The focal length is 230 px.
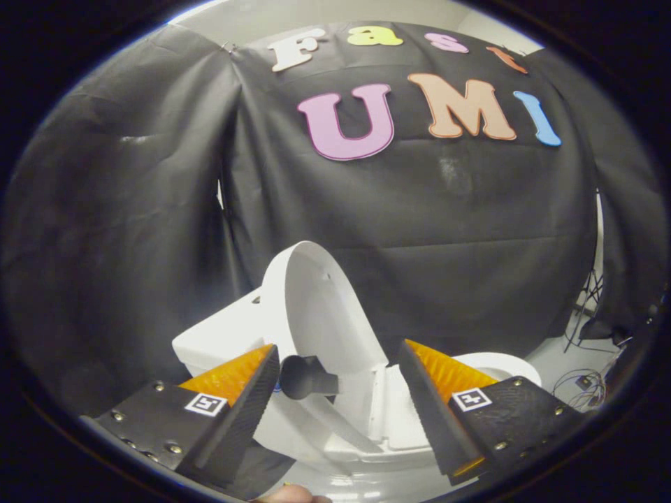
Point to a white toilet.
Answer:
[216, 342]

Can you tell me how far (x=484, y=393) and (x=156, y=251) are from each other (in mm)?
764

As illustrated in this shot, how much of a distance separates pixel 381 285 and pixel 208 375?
0.66 meters

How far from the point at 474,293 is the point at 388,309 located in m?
0.30

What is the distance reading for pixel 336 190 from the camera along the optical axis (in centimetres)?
69.9

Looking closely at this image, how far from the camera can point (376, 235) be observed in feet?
2.29

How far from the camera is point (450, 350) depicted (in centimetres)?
69.6

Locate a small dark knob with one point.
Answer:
(305, 377)

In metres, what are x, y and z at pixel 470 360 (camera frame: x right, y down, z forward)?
(0.341, 0.313, 0.441)

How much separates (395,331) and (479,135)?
2.726ft

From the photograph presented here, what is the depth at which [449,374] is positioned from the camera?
3.65 inches

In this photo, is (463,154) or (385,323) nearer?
(463,154)

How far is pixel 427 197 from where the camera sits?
2.117 ft

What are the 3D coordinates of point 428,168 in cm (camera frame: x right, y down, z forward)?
(28.5, -30.1, 62.8)

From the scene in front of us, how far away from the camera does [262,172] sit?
2.347ft

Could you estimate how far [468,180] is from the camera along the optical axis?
0.61 metres

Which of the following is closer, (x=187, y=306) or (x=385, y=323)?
(x=187, y=306)

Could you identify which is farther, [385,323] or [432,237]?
[385,323]

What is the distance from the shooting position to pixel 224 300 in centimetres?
71.4
